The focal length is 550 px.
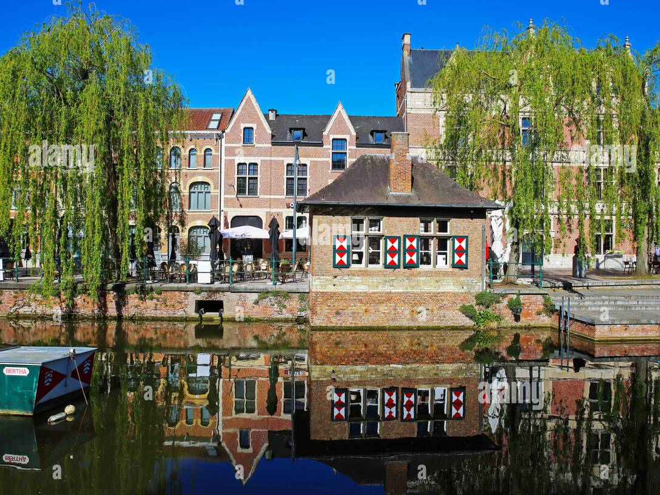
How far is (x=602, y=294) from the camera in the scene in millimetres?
17329

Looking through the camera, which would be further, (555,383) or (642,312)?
(642,312)

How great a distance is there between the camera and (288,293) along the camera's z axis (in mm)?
17092

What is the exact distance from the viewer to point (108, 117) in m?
16.4

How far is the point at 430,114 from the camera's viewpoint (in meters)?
28.8

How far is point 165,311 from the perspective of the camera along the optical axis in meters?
17.6

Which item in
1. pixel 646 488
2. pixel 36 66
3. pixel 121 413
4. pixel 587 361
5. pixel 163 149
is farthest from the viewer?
pixel 163 149

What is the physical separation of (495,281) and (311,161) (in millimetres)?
13580

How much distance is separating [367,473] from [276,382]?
4.29 meters

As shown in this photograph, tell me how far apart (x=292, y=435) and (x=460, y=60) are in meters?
14.5

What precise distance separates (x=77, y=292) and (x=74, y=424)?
1043cm

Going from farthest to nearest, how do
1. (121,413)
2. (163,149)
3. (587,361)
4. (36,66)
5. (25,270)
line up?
(25,270) > (163,149) > (36,66) > (587,361) > (121,413)

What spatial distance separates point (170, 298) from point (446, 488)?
13374 mm

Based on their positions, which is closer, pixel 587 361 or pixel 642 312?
pixel 587 361

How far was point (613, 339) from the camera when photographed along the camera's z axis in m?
13.9

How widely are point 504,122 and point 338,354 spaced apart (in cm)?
1018

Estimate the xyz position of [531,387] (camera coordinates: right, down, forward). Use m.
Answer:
(3.71, 2.58, 9.96)

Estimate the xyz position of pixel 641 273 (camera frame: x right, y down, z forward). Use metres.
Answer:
(11.40, 0.97, 19.90)

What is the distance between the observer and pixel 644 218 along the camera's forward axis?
18.4 metres

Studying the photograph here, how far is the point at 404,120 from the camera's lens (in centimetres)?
2953

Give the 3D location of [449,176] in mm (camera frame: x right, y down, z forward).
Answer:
(4165, -2478, 19027)

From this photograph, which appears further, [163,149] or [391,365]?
[163,149]

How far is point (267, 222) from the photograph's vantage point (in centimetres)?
2888
